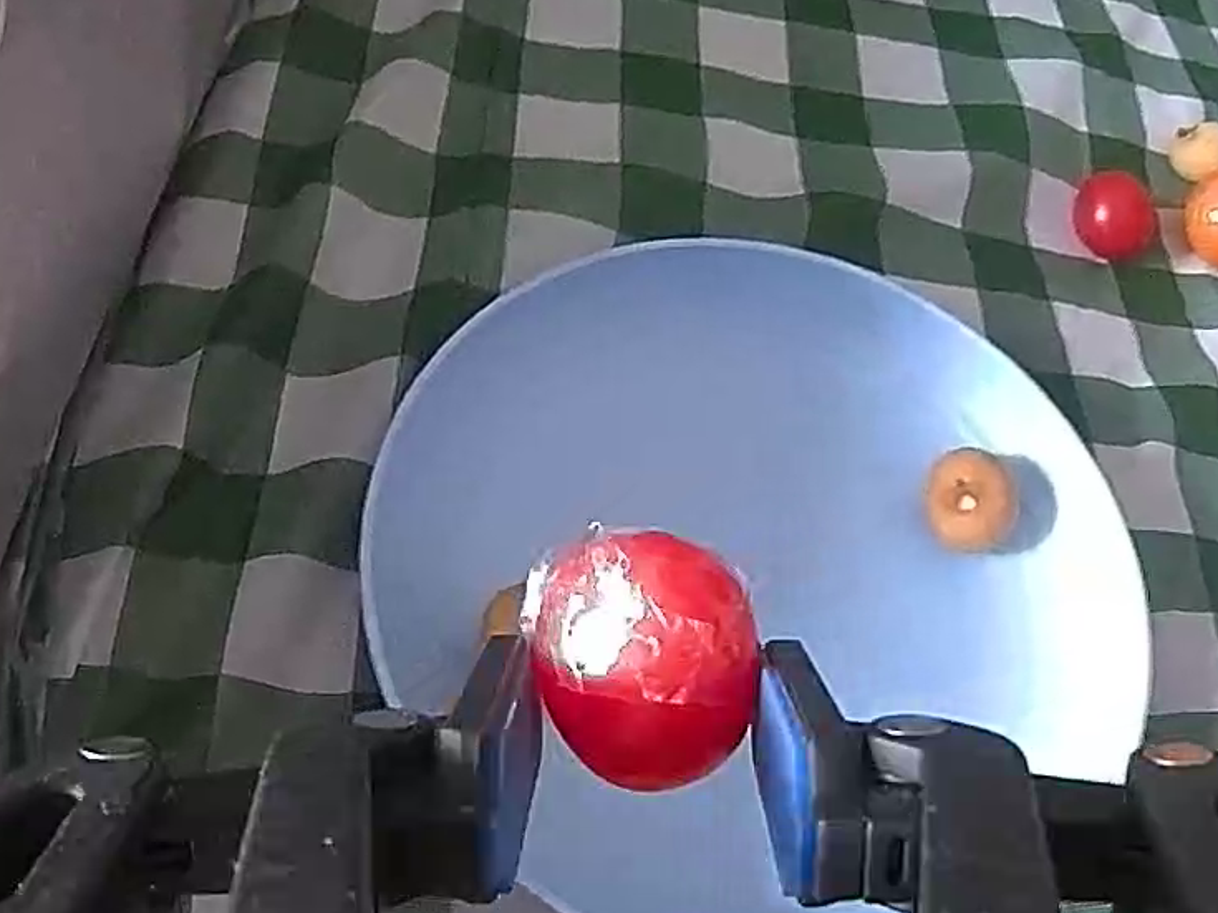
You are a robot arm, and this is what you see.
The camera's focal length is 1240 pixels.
Let me know whether the shiny red fruit located at (645, 637) exceeds 6 centimetres in width.
Answer:
no
Which sits further from the lens, the light blue plate located at (764, 405) or the shiny red fruit located at (645, 637)?
Answer:
the light blue plate
Find the real distance, not the image one, between the shiny red fruit located at (645, 637) and the light blue plate located at (764, 405). [cm]
Answer:
about 19.2 centimetres
